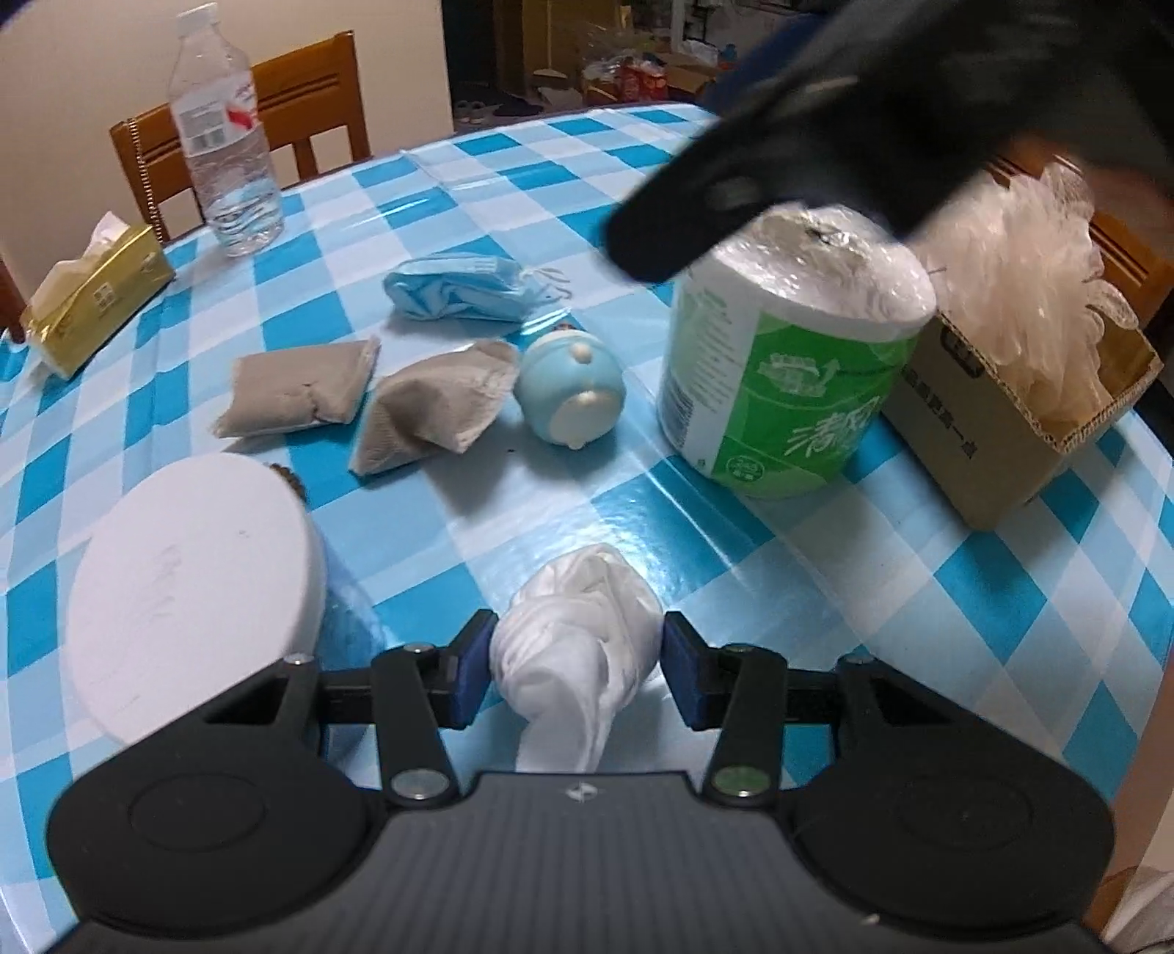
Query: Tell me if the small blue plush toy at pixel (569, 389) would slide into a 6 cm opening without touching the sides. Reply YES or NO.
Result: YES
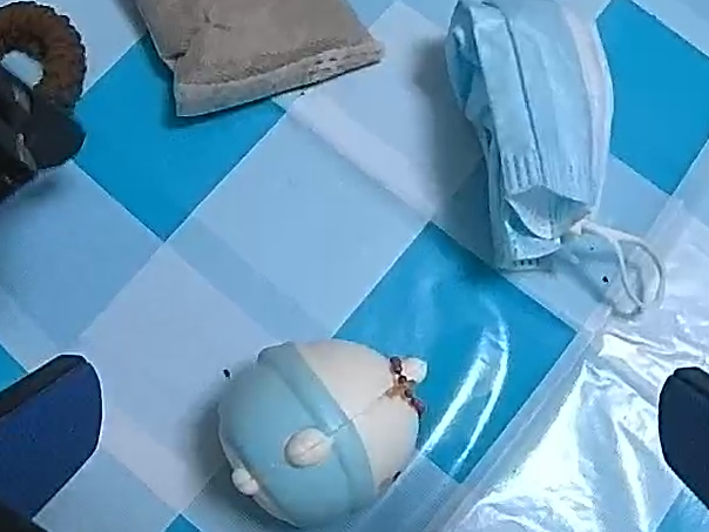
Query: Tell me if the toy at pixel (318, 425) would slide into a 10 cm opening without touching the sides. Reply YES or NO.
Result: YES
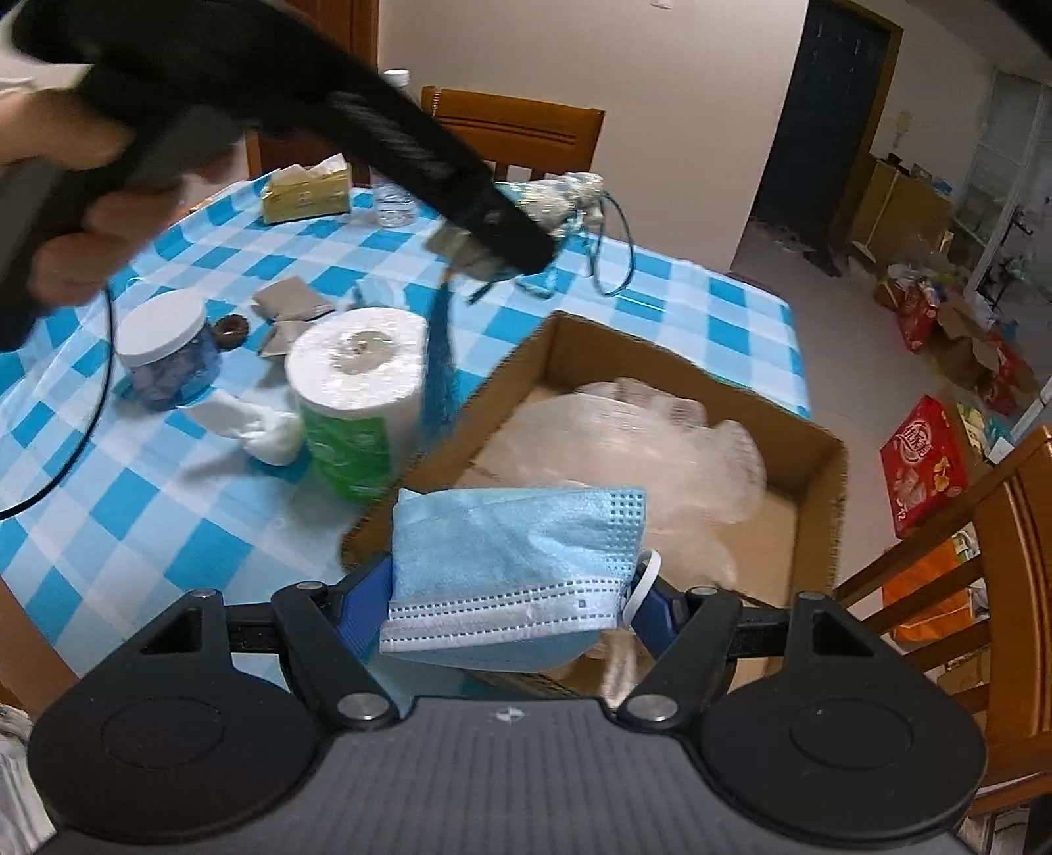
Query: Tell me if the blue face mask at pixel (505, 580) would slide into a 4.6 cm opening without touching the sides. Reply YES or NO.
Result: NO
